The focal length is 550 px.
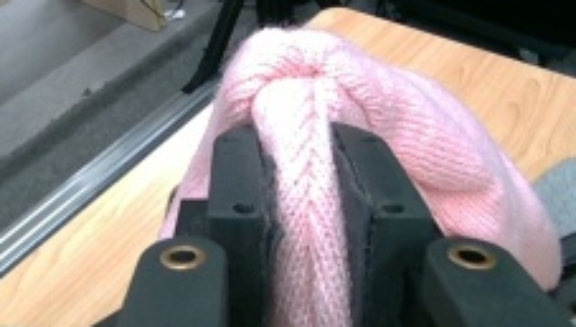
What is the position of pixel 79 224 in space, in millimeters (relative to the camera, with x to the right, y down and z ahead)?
(-176, 51, 454)

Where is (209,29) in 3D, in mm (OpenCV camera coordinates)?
(-247, -420, 1687)

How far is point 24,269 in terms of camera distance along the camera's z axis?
42.6 centimetres

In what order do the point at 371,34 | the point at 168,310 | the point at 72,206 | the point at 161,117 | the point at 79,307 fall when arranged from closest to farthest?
the point at 168,310, the point at 79,307, the point at 371,34, the point at 72,206, the point at 161,117

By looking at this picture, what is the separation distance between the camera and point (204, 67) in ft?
4.900

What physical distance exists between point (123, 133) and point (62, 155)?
162 millimetres

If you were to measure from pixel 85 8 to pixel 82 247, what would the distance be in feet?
5.244

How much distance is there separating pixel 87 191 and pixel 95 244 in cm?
88.6

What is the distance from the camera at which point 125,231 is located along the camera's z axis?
1.461 feet

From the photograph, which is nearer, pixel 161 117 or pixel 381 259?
pixel 381 259

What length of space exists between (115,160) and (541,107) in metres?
1.042

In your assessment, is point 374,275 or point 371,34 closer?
point 374,275

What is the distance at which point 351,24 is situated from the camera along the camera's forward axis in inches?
24.43

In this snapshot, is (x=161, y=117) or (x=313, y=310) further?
(x=161, y=117)

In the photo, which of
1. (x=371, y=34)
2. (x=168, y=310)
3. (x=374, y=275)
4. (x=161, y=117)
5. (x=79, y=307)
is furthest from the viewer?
(x=161, y=117)

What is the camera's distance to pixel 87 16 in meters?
1.792

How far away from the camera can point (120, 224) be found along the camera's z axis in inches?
17.76

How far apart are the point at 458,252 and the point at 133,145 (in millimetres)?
1346

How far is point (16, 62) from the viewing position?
163.8 cm

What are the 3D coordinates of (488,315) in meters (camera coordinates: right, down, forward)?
(0.022, 0.017, 0.064)

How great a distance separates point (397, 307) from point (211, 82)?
1472mm

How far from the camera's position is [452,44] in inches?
22.90

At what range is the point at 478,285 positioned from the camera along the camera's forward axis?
6.8cm
